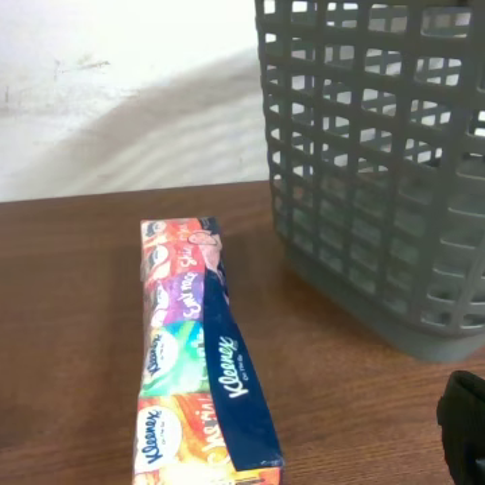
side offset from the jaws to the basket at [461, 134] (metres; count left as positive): -0.120
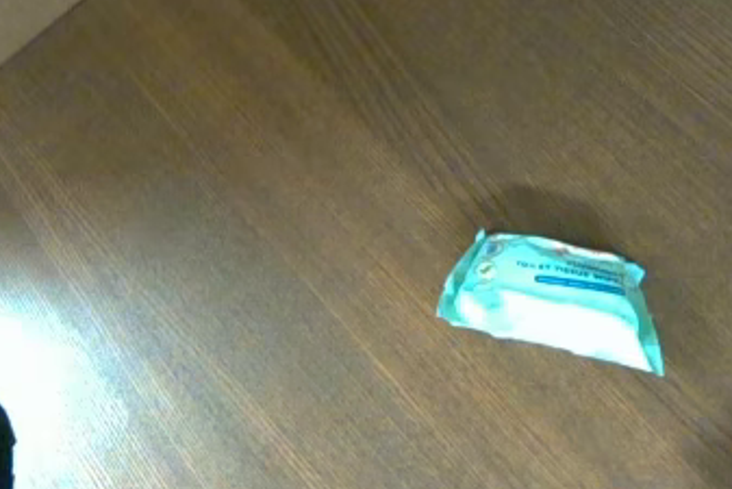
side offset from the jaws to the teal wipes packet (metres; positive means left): -0.078
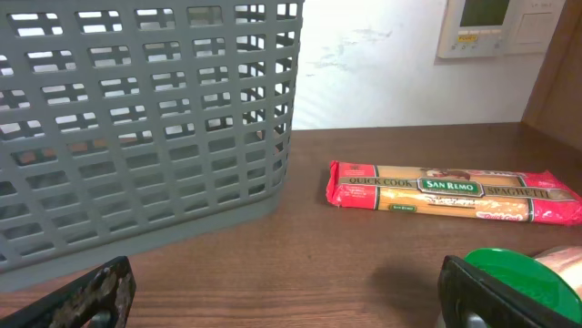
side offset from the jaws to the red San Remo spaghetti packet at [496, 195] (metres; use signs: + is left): -0.257
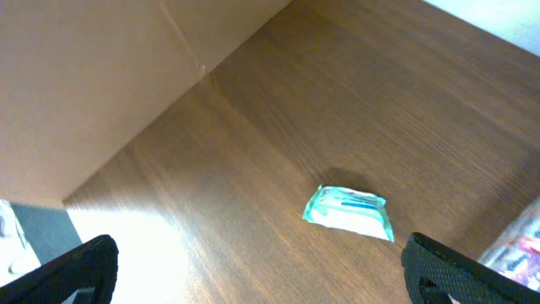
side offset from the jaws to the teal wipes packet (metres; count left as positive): -0.102
